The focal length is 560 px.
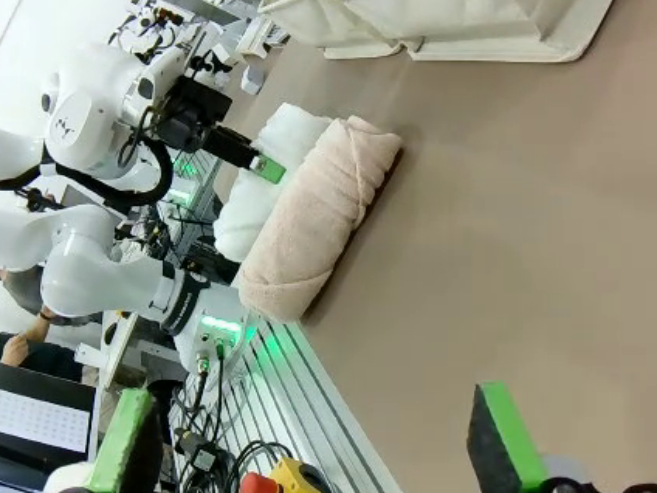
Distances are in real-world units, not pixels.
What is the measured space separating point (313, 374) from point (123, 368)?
175.4cm

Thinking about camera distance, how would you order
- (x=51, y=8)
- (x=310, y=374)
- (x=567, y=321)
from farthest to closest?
(x=51, y=8) > (x=310, y=374) > (x=567, y=321)

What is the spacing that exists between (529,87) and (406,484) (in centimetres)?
31.6

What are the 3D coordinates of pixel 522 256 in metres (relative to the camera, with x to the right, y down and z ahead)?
(0.129, 0.006, 0.359)

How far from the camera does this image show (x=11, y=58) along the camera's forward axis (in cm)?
444.2

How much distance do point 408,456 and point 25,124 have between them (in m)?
5.373

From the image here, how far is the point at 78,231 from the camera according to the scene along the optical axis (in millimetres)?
942

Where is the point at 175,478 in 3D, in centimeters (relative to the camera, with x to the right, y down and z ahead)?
(-30.4, 46.0, 102.6)

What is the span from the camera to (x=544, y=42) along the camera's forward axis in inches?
15.05

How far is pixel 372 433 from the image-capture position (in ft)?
1.346

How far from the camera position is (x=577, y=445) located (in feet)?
0.869

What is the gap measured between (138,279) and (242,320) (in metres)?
0.210

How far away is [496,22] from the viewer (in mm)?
391

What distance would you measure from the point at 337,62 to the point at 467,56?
37.9cm

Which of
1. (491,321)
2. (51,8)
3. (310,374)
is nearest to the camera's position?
(491,321)

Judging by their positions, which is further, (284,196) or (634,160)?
(284,196)

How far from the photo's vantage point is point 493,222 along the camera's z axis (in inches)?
15.62

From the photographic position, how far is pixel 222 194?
1071 mm

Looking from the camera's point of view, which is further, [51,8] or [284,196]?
[51,8]

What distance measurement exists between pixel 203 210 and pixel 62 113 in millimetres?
1388

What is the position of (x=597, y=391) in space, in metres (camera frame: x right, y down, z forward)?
(0.144, 0.077, 0.270)

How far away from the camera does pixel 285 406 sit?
0.825 meters

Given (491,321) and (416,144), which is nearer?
(491,321)
